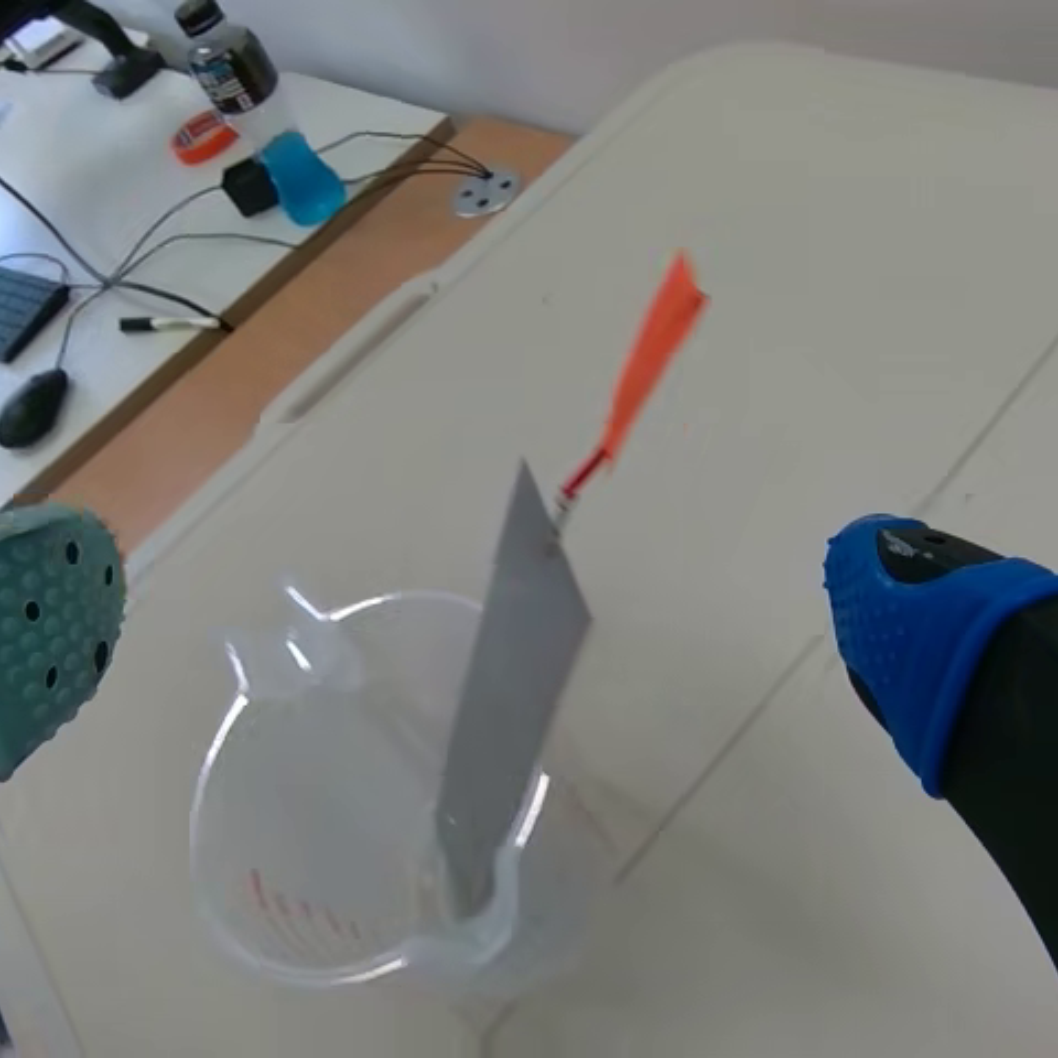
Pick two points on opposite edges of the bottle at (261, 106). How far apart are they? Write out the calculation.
Real size: about 5.7 cm
Endpoints: (234, 124), (282, 93)
Size in the image = sqrt((282 - 234)^2 + (124 - 93)^2) = 57 px
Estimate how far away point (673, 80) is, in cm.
47.3
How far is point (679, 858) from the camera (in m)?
0.252
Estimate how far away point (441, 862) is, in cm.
26.8
